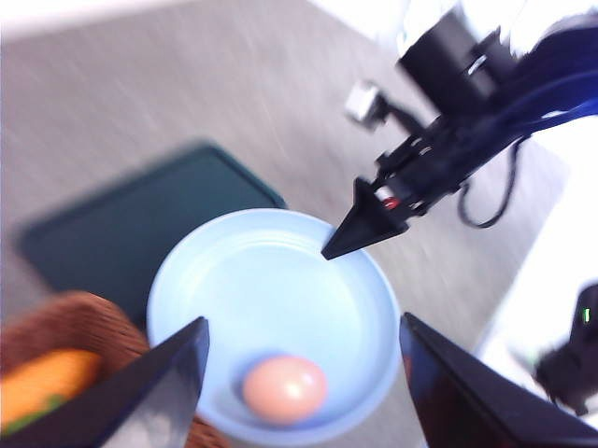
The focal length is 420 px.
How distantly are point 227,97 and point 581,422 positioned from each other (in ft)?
2.233

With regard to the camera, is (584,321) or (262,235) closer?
(262,235)

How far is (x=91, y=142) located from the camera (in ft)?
1.811

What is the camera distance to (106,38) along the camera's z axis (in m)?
0.708

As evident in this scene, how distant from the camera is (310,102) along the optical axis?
0.733 m

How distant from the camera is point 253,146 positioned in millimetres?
626

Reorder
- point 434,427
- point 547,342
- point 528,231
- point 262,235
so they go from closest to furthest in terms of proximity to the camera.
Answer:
point 434,427 < point 262,235 < point 547,342 < point 528,231

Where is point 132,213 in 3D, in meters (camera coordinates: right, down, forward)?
(-0.206, -0.012, 0.492)

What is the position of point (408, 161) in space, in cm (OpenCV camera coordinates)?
(8.0, -5.1, 34.8)

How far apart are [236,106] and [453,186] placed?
0.438 m

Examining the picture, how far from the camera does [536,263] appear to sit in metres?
0.605

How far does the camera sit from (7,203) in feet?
1.525

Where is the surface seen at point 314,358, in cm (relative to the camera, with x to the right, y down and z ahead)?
(0.3, 11.3, 35.3)

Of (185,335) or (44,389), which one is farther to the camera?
(44,389)

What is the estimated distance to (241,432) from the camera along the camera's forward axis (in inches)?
11.59

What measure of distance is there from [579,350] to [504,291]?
0.121 metres

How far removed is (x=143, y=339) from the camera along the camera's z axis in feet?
1.133

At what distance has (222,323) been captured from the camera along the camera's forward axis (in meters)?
0.355

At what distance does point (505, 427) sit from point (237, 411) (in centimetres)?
27.2

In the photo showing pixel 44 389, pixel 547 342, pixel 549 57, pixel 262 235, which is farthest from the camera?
pixel 547 342

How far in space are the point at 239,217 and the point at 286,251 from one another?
0.055 m

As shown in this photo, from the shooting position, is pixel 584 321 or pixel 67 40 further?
pixel 67 40

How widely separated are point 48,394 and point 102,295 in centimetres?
12.0
